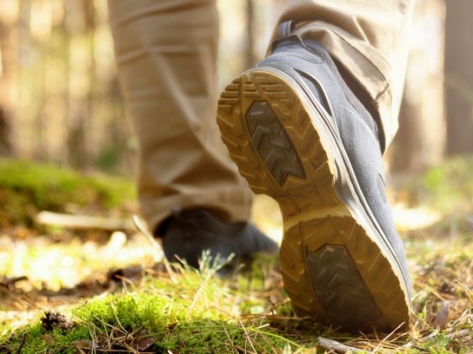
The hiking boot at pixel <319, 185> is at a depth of 56.6 cm.
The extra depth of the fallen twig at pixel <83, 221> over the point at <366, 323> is 59.0 cm.
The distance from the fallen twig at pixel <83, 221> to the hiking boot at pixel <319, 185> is 75.4 cm.
